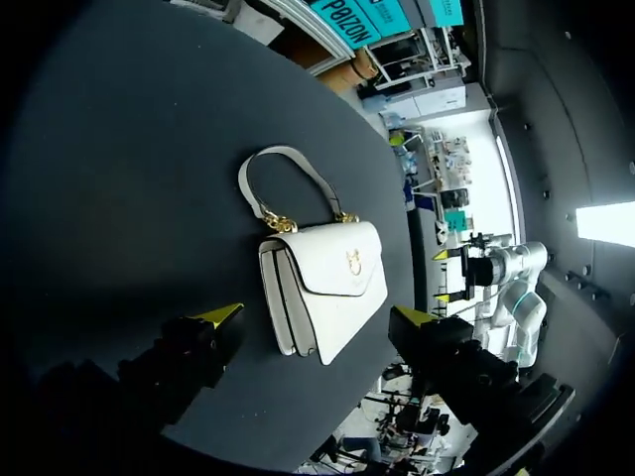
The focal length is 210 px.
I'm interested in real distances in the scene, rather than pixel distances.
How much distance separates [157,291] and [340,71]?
3.574ft

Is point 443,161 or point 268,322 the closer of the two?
point 268,322

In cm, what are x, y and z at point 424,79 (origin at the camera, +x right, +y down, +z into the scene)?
(200.9, -293.6, 274.3)

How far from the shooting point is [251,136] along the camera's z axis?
0.21 metres

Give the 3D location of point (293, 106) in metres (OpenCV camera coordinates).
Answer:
(-0.037, -0.199, 0.278)

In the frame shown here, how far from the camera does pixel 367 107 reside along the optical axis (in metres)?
3.12

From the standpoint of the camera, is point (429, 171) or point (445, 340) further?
point (429, 171)

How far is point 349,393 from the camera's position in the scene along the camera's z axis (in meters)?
0.32

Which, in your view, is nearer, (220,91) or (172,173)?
(172,173)

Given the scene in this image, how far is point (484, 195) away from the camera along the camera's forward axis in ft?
12.36

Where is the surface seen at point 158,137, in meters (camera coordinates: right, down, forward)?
(-0.137, -0.085, 0.127)

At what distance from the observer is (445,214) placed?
4.28 metres

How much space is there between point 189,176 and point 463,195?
5.33 meters

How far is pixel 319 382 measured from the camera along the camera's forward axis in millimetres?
257

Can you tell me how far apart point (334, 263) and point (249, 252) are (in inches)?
3.56

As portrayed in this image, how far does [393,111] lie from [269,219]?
4.67 meters

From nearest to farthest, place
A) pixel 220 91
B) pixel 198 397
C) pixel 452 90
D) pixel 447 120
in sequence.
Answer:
pixel 198 397 < pixel 220 91 < pixel 452 90 < pixel 447 120

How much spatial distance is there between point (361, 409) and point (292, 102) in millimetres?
3086

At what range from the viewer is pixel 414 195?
15.027ft

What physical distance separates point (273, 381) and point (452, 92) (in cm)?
491.9

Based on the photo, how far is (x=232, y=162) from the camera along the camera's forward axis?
0.633 feet

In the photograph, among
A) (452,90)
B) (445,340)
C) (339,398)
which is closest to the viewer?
(445,340)

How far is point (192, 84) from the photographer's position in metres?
0.15
